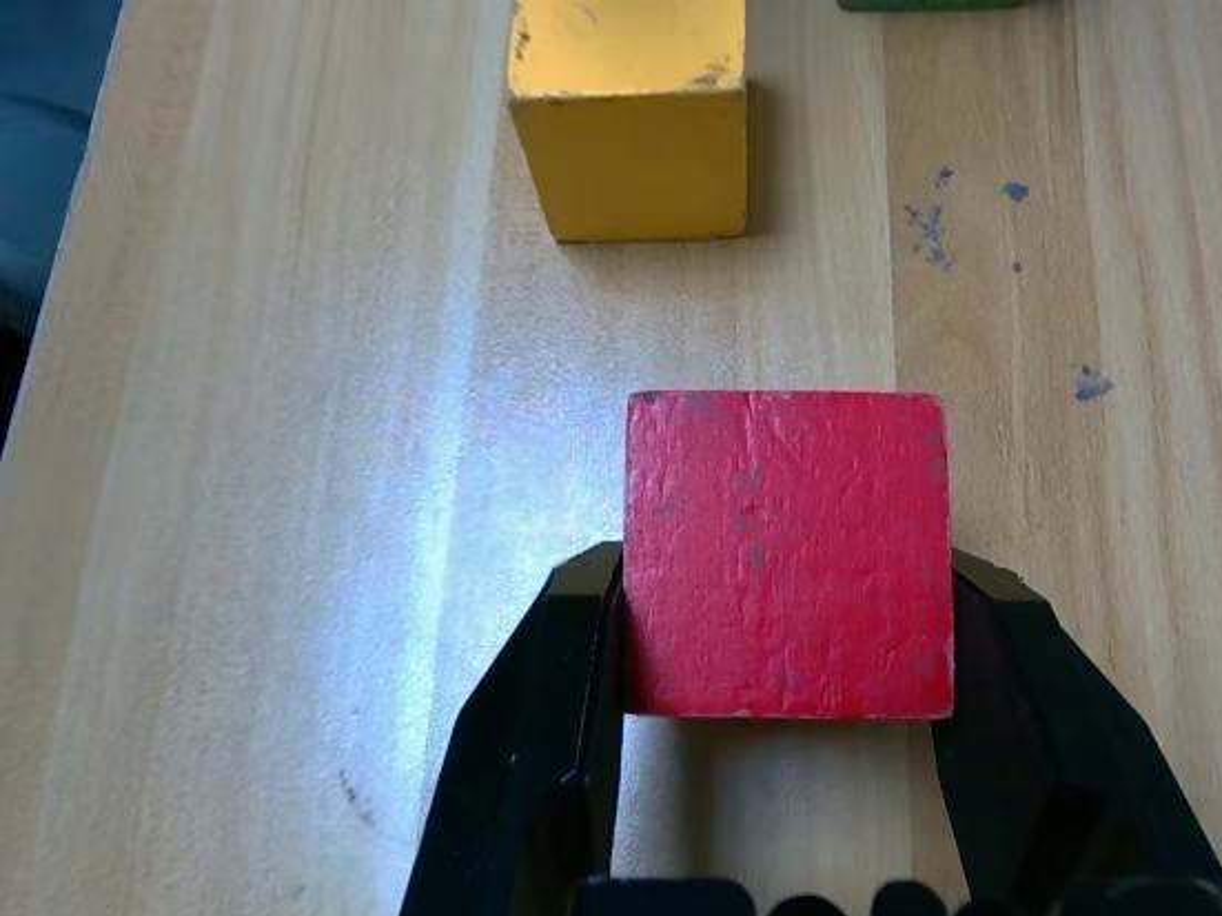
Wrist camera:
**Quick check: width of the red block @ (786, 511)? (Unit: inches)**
1.6 inches.

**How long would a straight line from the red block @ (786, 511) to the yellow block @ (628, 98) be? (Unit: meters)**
0.077 meters.

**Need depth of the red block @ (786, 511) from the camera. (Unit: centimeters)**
10.7 centimeters.

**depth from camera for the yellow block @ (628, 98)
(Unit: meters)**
0.139 meters.

